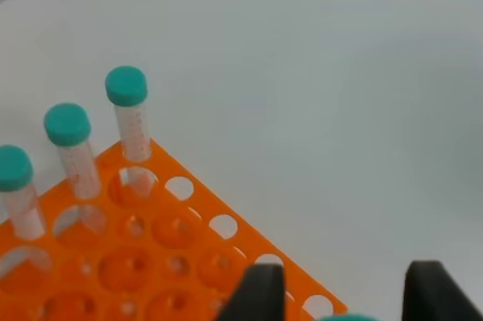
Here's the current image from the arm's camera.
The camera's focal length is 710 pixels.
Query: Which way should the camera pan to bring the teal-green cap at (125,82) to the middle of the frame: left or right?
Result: left
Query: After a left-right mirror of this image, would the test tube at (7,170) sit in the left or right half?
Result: right
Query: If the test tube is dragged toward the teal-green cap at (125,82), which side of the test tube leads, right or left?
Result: right
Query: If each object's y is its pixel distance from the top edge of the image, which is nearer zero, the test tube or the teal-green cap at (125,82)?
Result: the teal-green cap
